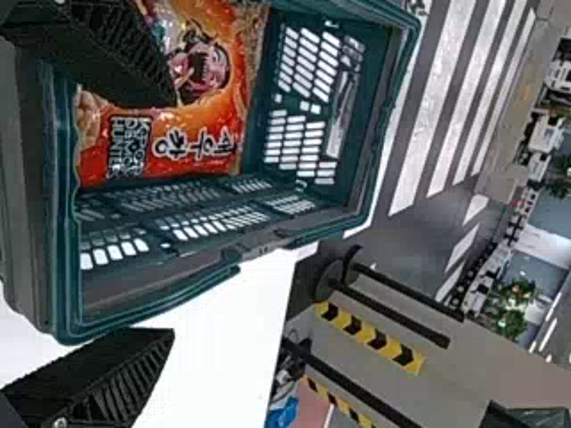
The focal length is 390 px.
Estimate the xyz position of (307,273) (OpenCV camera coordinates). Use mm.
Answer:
(136, 351, 2277)

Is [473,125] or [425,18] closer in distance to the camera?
[425,18]

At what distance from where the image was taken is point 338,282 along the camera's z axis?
2.585 meters

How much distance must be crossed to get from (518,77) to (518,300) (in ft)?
19.816

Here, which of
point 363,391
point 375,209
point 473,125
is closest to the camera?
point 363,391

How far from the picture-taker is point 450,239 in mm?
5009

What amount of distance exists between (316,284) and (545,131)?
19.993ft

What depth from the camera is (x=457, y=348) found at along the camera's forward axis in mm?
2520

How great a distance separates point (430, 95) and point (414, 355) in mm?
1771

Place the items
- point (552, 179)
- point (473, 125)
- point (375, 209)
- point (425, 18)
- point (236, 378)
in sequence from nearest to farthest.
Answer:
point (236, 378) < point (425, 18) < point (375, 209) < point (473, 125) < point (552, 179)

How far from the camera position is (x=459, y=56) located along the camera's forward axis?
279.5 cm

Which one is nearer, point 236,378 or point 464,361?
point 236,378

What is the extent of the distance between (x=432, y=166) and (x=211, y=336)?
3.128 metres

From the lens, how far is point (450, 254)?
5393 millimetres

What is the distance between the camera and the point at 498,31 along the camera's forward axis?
3.257 metres

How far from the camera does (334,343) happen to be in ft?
8.836

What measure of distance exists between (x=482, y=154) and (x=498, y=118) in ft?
1.600

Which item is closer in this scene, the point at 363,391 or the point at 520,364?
the point at 363,391

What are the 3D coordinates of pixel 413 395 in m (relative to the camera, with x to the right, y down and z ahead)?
(0.799, 1.135, 2.349)

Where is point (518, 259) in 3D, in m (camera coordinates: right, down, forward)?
(5.681, 1.114, 8.920)

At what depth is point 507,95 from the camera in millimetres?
4385

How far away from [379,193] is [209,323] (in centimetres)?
226.5

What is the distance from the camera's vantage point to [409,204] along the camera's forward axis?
318.7 centimetres
